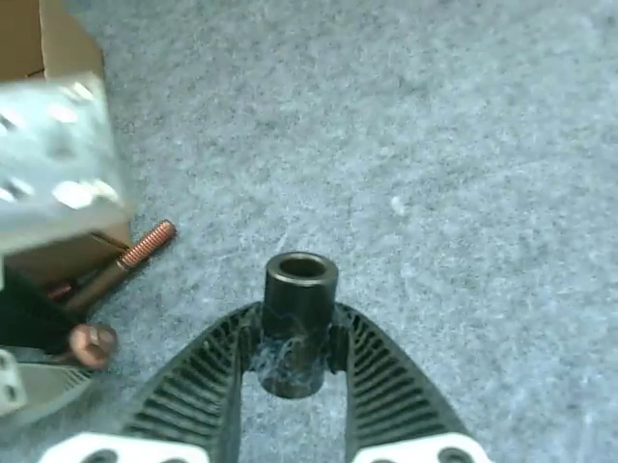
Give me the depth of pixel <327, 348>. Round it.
Around 0.12 meters.
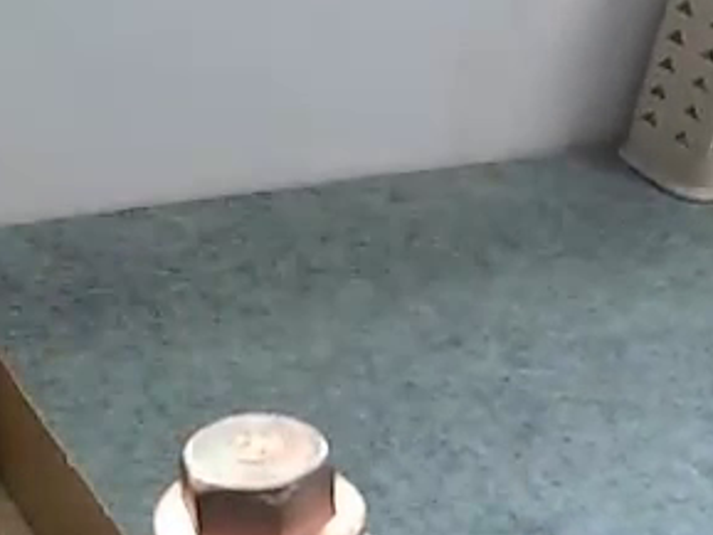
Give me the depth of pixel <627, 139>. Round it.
Around 0.73 meters.
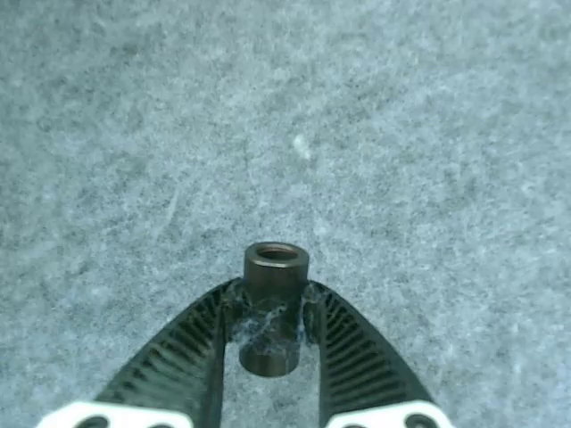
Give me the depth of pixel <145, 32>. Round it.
Around 0.16 meters.
